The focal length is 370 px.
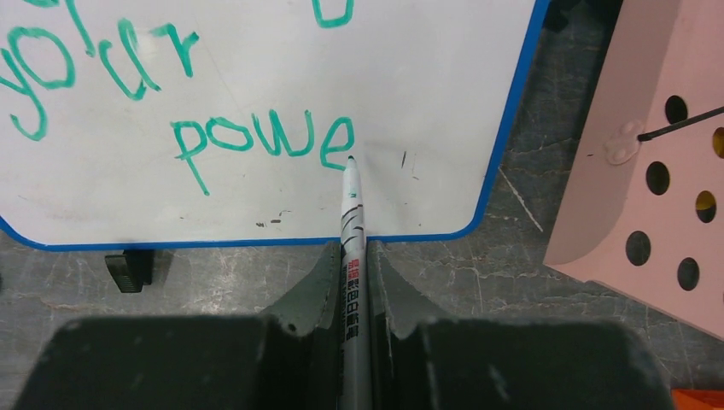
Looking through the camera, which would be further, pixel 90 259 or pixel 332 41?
pixel 90 259

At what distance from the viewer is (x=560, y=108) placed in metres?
0.28

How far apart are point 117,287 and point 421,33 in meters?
0.26

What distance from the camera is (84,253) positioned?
0.26 m

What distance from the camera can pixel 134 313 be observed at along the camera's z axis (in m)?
0.26

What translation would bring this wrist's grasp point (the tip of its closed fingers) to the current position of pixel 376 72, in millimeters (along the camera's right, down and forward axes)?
(8, -78, 18)

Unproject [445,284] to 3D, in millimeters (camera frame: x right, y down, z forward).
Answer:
(61, 55, 263)

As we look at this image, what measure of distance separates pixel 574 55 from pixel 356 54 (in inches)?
8.42

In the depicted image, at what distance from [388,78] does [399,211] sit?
0.09 meters

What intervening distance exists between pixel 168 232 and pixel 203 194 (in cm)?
4.4

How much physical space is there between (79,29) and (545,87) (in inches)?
11.37

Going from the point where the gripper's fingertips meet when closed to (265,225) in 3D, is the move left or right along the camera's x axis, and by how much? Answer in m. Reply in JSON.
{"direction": "left", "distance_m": 0.059}

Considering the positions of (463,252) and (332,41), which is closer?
(332,41)

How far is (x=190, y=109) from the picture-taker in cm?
17.7

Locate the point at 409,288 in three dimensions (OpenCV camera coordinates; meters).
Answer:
(0.012, 0.021, 0.094)

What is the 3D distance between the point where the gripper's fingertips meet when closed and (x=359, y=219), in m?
0.01

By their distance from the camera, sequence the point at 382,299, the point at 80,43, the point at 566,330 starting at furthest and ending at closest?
the point at 80,43, the point at 382,299, the point at 566,330

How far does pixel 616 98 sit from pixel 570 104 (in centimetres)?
10.9

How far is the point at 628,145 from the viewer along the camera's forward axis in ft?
0.53

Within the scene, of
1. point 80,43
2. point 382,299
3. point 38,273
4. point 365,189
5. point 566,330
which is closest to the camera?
point 566,330

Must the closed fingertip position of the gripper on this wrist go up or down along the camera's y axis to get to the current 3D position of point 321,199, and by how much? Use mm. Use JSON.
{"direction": "up", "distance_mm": 21}

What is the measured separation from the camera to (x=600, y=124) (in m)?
0.18

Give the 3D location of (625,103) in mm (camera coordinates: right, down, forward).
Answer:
(126, -49, 174)

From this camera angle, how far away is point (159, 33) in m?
0.15

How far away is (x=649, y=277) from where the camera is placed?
0.21 meters

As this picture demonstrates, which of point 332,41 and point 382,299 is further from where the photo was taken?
point 332,41

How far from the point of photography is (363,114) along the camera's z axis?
181 mm
